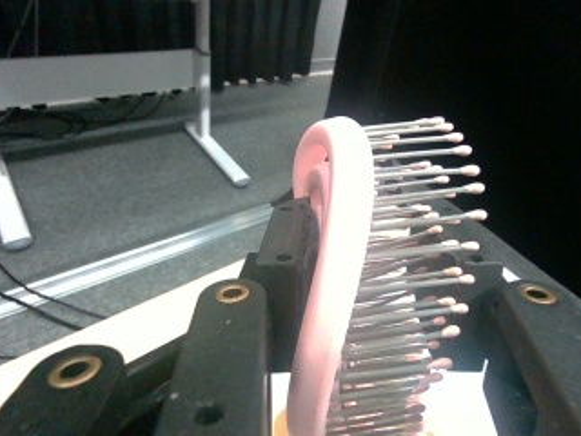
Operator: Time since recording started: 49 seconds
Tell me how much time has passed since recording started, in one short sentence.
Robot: 49 seconds have passed since recording started.
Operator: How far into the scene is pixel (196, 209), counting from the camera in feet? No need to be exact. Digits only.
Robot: 5
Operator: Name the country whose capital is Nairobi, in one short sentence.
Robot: Nairobi is the capital of Kenya.
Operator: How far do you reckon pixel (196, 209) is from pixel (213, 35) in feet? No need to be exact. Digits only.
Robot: 3
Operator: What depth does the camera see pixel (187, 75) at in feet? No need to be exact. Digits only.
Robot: 5
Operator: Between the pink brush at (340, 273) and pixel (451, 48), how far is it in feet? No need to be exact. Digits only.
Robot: 4
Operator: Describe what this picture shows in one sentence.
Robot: A pink hairbrush with metal bristles is held between the black jaws of a gripper, with a grey carpeted floor, white metal legs and dark curtains in the background.
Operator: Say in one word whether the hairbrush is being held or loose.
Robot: Held
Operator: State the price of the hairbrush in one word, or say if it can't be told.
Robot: Unknown
